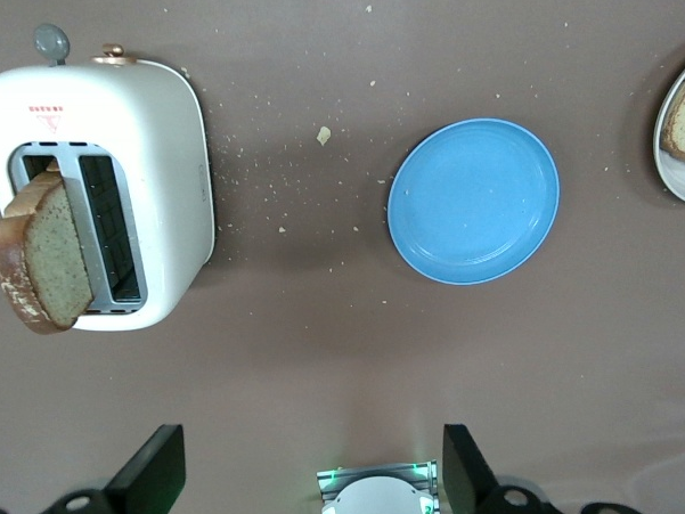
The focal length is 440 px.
### what is distance of the point at (203, 500) to the camera
[cm]
72.7

### The point at (670, 188) or the point at (336, 496): which one is farther away from the camera?
point at (336, 496)

### Please report the distance between the lens and the point at (317, 457). [cm]
69.2

### i need the depth for the point at (406, 253)
[cm]
53.2

### Tell me the distance from the viewpoint to the point at (519, 146). [cm]
49.1

### How far back from the lens is the point at (398, 439) (cm)?
68.0

### How long would a straight line from the point at (203, 500) to the point at (336, 496) be (cm)?
22.4

